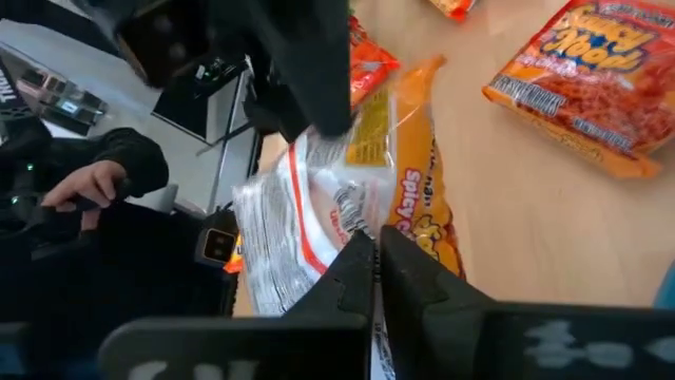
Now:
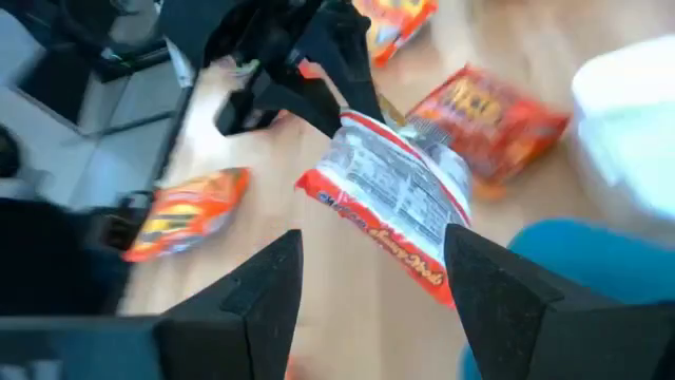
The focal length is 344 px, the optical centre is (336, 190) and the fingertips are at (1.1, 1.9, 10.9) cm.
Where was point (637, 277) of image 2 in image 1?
out of view
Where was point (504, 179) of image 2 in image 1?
[660, 146]
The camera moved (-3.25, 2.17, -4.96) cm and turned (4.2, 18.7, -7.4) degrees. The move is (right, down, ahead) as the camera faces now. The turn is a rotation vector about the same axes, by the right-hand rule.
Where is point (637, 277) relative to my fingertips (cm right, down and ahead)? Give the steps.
Match in image 1: out of view, so can't triangulate
Depth ≈ 21.2 cm
Right of the camera ≈ 18.8 cm
Down from the camera ≈ 5.4 cm
From the fingertips = (right, down, depth) - fingertips = (18.8, 5.4, 21.2) - (1.1, 1.9, 10.9) = (17.7, 3.5, 10.3) cm
If I closed now, would that point be between the fingertips? no
